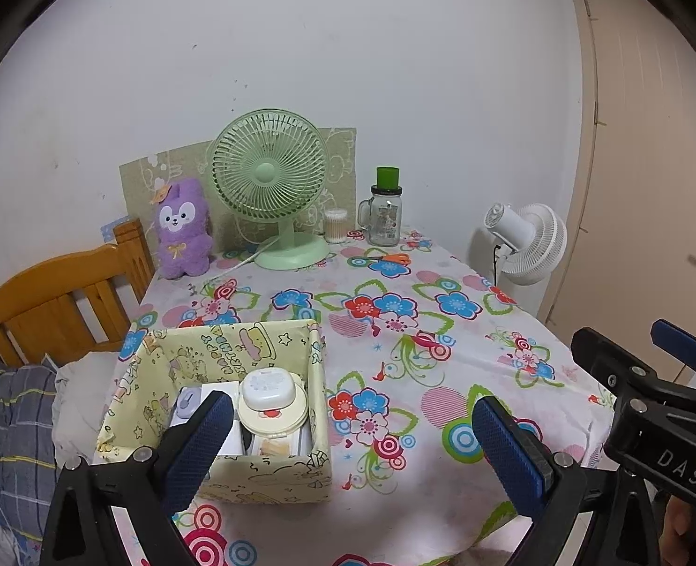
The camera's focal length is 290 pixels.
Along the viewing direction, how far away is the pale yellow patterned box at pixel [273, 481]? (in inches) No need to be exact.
About 6 in.
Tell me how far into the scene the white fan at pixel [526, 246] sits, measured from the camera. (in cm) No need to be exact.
The depth is 78 cm.
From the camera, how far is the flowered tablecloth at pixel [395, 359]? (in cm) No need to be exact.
Maybe 37 cm.
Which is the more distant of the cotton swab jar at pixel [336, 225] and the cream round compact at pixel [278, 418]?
I think the cotton swab jar.
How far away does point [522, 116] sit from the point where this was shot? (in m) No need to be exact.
Close to 0.76 m.
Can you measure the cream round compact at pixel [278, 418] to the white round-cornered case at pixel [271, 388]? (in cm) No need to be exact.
It comes to 3 cm.
